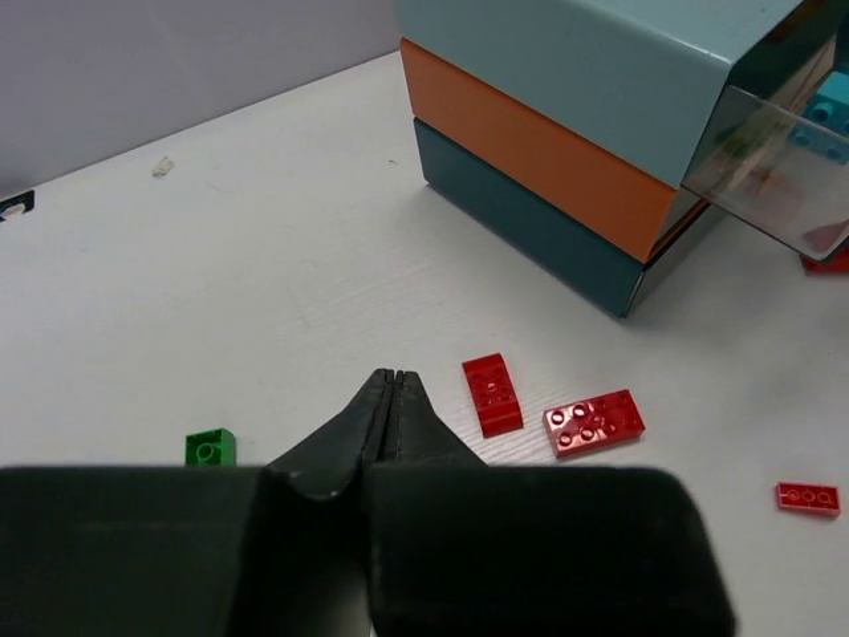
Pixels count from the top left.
Q: Side offset from my fingertips to the green lego at (207, 447) in centimetres?
A: left: 16
Q: how far away is the green lego at (207, 447) from the camera in this shot
Use centimetres.
A: 40
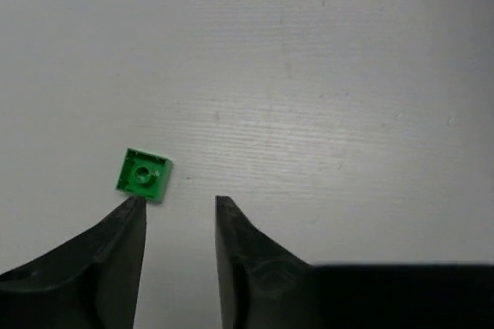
Q: Side offset from my fingertips to the small green plastic brick in centimetres?
A: left: 3
Q: how far away is the small green plastic brick from the camera in this shot
Use centimetres.
A: 29
